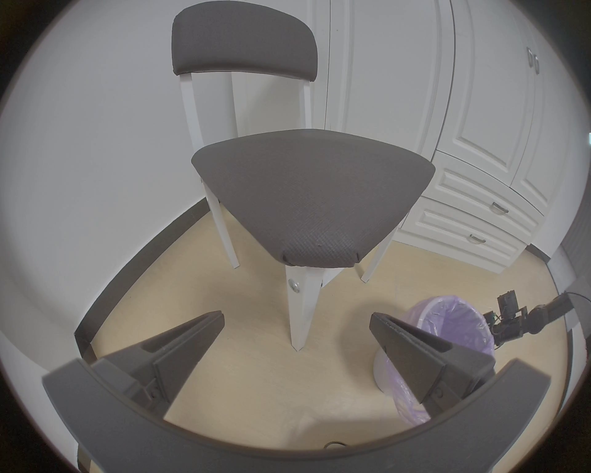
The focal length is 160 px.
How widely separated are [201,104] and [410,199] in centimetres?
94.6

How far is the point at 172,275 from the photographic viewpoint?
54.5cm

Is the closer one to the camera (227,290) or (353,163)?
(353,163)

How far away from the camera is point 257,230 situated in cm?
10.3

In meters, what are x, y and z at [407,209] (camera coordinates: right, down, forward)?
(0.102, -0.026, 0.127)

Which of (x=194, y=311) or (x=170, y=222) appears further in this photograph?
(x=170, y=222)

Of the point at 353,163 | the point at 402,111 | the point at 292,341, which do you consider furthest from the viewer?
the point at 402,111

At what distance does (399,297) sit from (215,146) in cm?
69.8

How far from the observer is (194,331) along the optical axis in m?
0.061

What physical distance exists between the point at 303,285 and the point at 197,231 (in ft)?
2.630

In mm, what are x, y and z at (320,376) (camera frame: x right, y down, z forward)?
(67, 366, 334)

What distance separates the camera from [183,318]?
0.429 metres

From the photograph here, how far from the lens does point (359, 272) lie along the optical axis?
58.2cm

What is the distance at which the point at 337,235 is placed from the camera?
0.287 feet

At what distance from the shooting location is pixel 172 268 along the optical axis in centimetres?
57.2

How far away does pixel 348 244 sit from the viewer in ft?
0.286

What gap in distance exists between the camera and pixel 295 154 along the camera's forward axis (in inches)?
7.25

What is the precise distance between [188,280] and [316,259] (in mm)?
638

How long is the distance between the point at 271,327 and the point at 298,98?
76.7 cm

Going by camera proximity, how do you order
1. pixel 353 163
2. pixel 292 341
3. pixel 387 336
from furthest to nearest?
1. pixel 292 341
2. pixel 353 163
3. pixel 387 336

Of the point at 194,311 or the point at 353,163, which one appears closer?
the point at 353,163

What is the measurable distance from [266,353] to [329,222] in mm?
448

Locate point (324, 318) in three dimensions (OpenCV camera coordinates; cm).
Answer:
(8.8, 25.0, 45.6)
